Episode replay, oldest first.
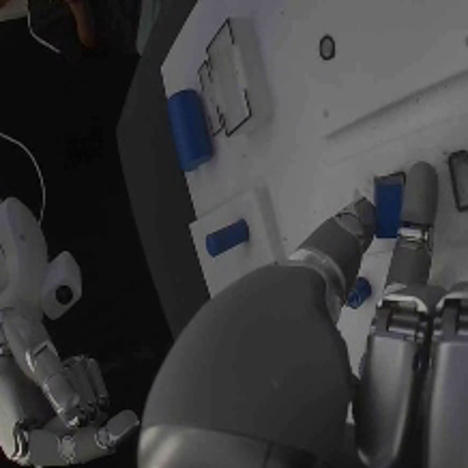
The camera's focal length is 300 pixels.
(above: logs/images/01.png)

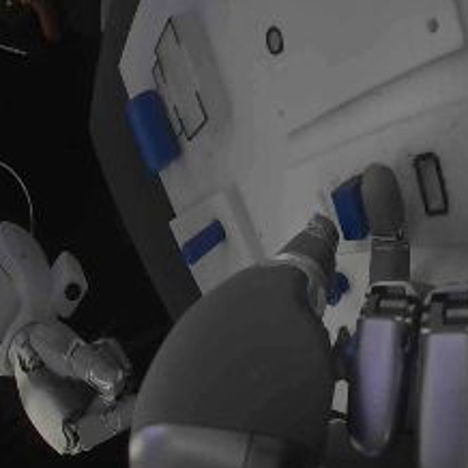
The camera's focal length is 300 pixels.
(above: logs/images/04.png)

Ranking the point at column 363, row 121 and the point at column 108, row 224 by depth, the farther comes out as the point at column 108, row 224.
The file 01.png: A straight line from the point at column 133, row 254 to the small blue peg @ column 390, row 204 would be 48 inches long.
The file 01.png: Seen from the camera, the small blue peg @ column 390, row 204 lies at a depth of 5 inches.
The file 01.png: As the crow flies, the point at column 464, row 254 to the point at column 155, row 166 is 18 inches.
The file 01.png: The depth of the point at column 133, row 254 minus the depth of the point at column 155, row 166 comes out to 30 inches.
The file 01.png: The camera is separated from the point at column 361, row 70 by 6 inches.
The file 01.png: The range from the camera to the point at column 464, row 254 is 5 inches.
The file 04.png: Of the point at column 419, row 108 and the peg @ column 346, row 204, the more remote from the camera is the peg @ column 346, row 204.
